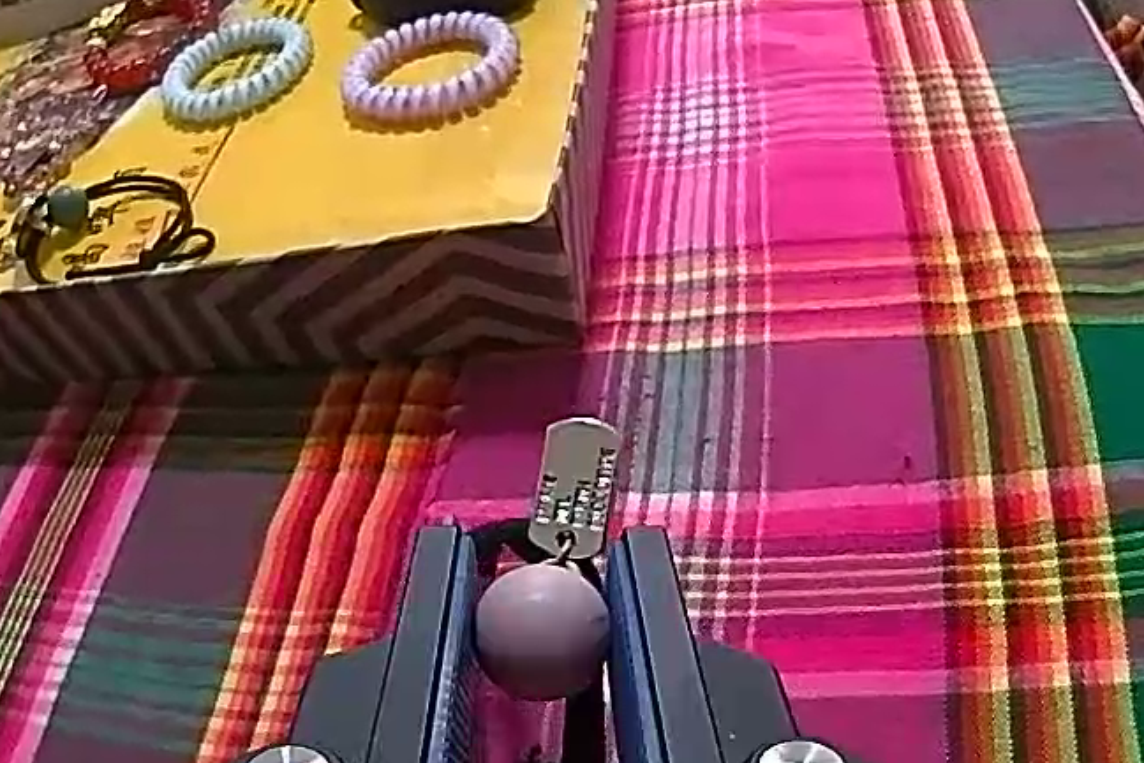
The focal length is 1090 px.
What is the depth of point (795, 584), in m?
0.176
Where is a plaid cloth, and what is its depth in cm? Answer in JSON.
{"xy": [935, 369], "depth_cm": 20.3}
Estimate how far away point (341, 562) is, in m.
0.200
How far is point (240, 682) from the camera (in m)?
0.185
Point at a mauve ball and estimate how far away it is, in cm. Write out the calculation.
Location: (542, 615)
Edge pixels: (541, 562), (541, 700)
Size in the image = 700 - 562 = 138 px
Real size ≈ 1.5 cm
Distance from the camera = focal length * real size / size in the image = 1090 * 1.5 / 138 = 11.8 cm
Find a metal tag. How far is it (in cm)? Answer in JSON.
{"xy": [572, 504], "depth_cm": 12.7}
